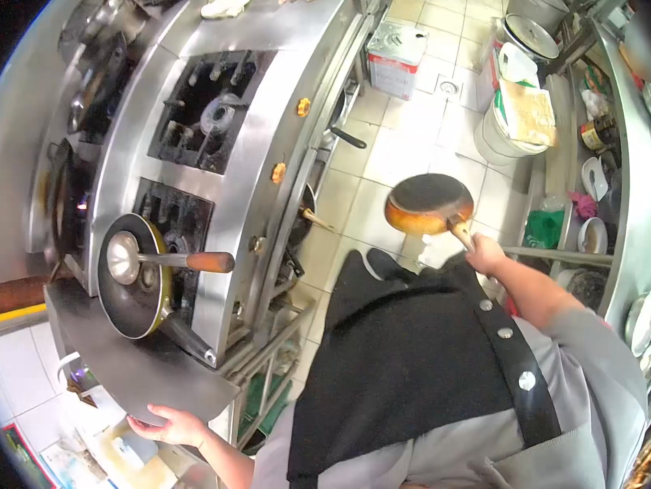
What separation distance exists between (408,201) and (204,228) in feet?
1.733

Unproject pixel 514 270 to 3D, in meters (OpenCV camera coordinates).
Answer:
(0.357, 0.047, 0.375)

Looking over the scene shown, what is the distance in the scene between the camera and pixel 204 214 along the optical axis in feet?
1.549

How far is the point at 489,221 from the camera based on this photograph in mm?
1062

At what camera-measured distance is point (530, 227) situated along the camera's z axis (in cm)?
84.0

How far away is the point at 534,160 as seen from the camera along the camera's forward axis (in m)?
0.866

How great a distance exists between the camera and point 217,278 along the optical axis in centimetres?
47.4

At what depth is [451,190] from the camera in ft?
2.052

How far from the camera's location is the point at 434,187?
0.663m

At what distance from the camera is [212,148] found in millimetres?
468

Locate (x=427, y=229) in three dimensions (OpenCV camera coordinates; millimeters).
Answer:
(265, -41, 614)

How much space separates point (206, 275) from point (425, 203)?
568 millimetres

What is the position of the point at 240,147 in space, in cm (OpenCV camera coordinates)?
(-17.2, -19.3, 45.3)

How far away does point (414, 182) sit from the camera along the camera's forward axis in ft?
2.357
